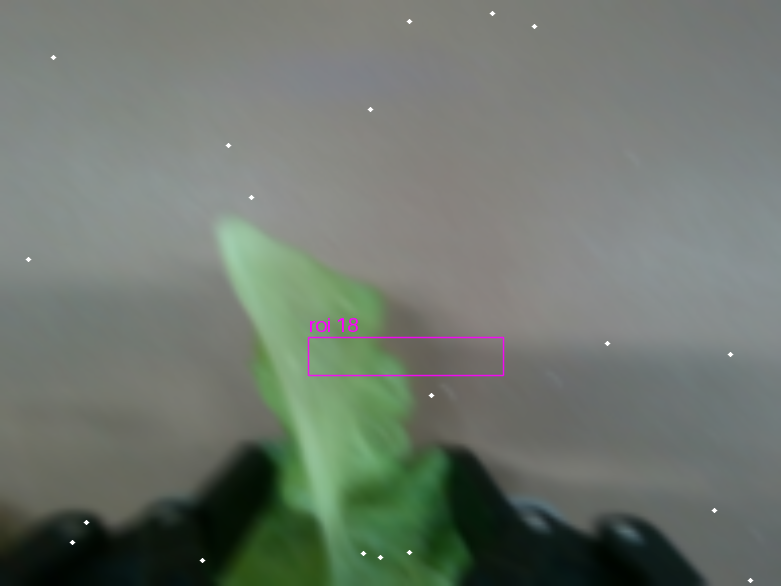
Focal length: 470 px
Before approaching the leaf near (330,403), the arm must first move 5 mm left and 38 mm up.
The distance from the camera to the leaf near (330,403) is 117 mm.
